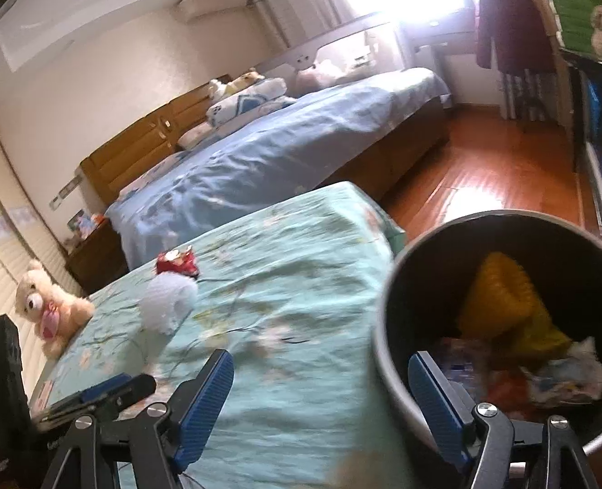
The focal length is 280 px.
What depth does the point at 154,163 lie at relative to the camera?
2.287 meters

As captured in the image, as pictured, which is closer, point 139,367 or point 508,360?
point 508,360

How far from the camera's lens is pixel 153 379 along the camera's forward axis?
0.179 meters

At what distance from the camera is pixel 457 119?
1.857 m

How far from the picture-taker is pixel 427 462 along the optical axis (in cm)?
10.8

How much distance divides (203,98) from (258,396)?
3.011 meters

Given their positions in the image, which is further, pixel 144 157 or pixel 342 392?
pixel 144 157

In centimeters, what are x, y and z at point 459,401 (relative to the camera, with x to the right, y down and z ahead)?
(5.0, 4.9, 6.8)

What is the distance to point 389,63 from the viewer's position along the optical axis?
1530mm

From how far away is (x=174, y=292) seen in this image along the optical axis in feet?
0.990

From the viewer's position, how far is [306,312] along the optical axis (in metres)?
0.239

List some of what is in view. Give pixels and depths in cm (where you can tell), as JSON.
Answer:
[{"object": "round trash bin", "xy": [392, 331], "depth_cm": 16.4}, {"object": "teddy bear", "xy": [47, 304]}, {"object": "orange cup", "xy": [498, 294], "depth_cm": 17.5}, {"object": "wrapper", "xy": [176, 263], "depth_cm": 34.7}, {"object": "blue-covered bed", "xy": [267, 158], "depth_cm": 76.4}]

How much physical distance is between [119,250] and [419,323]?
94.92 inches

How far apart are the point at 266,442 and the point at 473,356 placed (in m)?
0.158

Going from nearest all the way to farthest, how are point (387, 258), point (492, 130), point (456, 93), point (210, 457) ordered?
point (210, 457) → point (387, 258) → point (492, 130) → point (456, 93)

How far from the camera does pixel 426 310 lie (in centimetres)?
20.7

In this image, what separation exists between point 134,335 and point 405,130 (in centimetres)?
131.3

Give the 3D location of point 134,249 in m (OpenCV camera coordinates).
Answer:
(-0.449, 0.001, 0.660)
